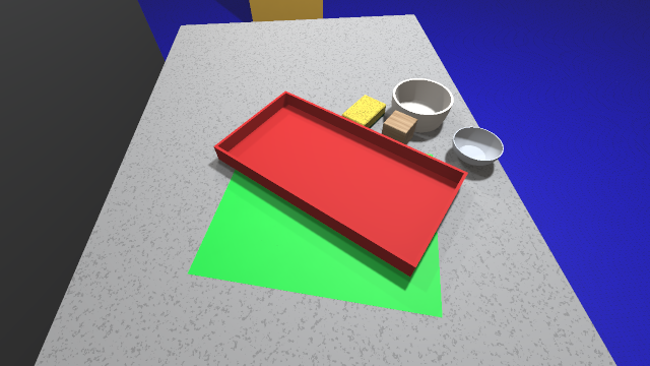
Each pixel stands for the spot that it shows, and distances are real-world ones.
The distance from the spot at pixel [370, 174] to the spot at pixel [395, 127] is 103 mm.
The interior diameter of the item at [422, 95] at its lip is 113 mm.
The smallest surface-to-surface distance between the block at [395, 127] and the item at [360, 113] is 34 mm.
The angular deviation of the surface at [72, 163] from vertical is 0°.
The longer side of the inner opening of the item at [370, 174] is 398 mm.
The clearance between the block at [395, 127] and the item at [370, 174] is 13 mm.
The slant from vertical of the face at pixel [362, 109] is 90°.
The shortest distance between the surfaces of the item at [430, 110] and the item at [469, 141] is 42 mm.
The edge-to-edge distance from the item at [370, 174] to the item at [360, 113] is 7 mm.
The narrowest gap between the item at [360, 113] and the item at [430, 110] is 12 mm.
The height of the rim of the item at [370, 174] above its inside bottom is 29 mm.
